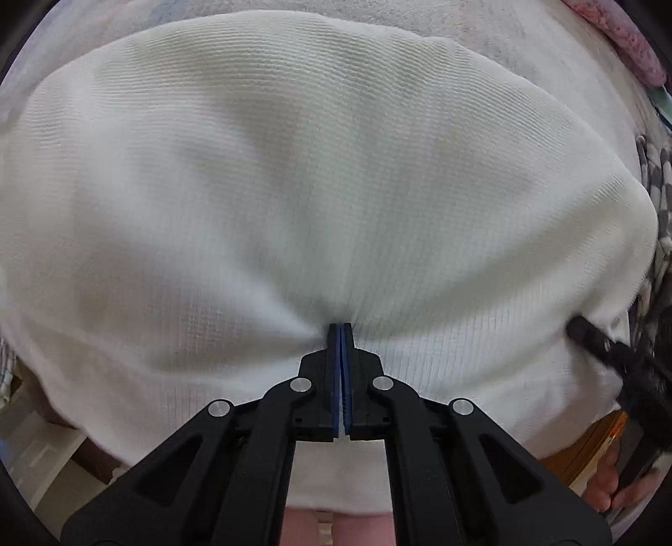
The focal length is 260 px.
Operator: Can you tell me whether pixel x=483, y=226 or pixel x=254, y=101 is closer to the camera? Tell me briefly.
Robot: Between pixel x=483, y=226 and pixel x=254, y=101, the one that comes first in depth is pixel x=254, y=101.
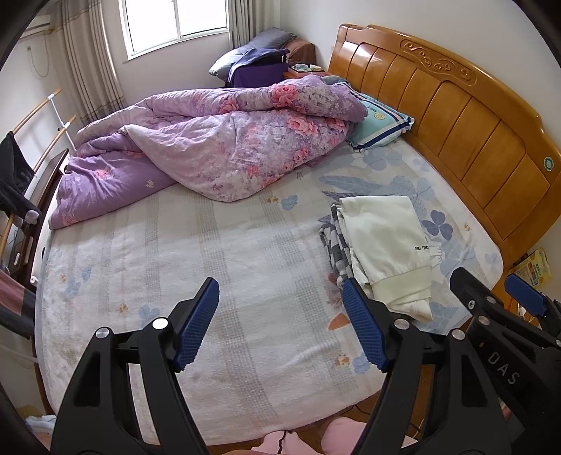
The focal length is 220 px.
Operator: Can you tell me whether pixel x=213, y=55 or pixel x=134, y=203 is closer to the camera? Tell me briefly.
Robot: Between pixel x=213, y=55 and pixel x=134, y=203, the one that comes first in depth is pixel x=134, y=203.
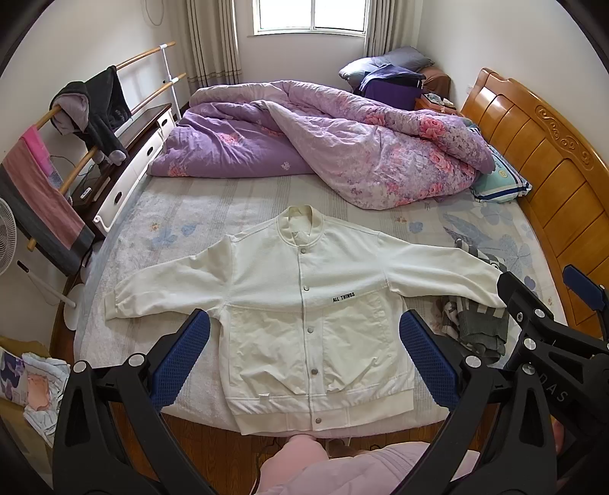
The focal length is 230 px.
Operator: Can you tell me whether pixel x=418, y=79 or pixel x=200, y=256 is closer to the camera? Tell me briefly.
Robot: Between pixel x=418, y=79 and pixel x=200, y=256, the one that comes first in depth is pixel x=200, y=256.
